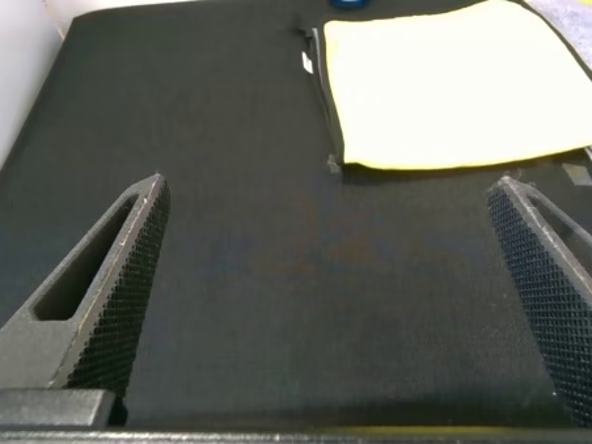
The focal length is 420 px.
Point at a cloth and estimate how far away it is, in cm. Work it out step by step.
Position in the image: (465, 91)
Endpoints: (334, 103), (583, 69)
Apparent span = √((583 - 334)² + (103 - 69)²) = 251 px
Real span ≈ 28.5 cm
Distance from the camera = focal length × real span / apparent span = 420 × 28.5 / 251 = 47.7 cm
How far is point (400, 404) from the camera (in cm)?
29.2
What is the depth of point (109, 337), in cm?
8.4
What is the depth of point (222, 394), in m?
0.300
